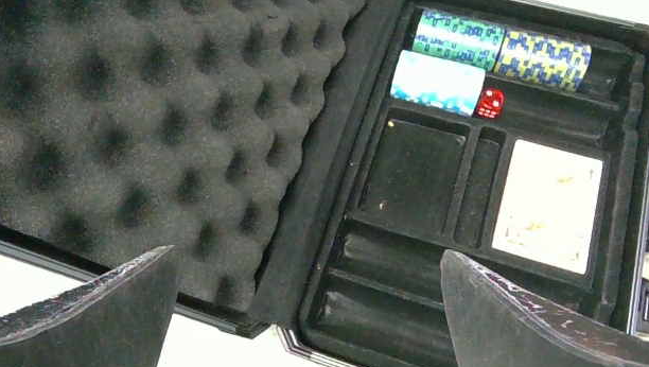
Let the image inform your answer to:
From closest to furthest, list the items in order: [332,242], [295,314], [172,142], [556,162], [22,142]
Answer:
[22,142] < [172,142] < [295,314] < [332,242] < [556,162]

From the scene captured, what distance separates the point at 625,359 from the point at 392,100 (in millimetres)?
329

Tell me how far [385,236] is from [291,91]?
125 mm

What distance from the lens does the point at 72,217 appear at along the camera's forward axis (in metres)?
0.218

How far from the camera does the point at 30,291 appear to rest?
36.4 cm

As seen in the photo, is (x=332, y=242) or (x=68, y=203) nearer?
(x=68, y=203)

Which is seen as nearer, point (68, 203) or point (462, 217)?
point (68, 203)

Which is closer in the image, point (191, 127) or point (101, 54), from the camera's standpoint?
point (101, 54)

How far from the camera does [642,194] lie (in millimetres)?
309

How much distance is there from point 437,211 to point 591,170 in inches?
4.65

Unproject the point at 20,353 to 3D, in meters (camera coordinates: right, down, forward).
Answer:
(-0.049, 0.027, 0.072)

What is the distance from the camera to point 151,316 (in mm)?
125

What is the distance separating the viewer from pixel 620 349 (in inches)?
2.75

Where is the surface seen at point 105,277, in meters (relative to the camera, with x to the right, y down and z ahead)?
(-0.054, 0.023, 0.111)

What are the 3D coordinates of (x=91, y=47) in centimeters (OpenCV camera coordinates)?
(-11.4, -6.6, 22.6)

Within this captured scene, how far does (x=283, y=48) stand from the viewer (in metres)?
0.327

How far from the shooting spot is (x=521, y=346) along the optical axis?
8.8 centimetres

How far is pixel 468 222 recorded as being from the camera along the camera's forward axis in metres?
0.349

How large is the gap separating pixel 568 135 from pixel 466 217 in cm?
11.4

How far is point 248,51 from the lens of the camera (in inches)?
11.88

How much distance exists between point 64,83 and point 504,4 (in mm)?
333

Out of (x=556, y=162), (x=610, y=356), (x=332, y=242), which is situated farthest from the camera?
(x=556, y=162)

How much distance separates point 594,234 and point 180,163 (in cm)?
28.6
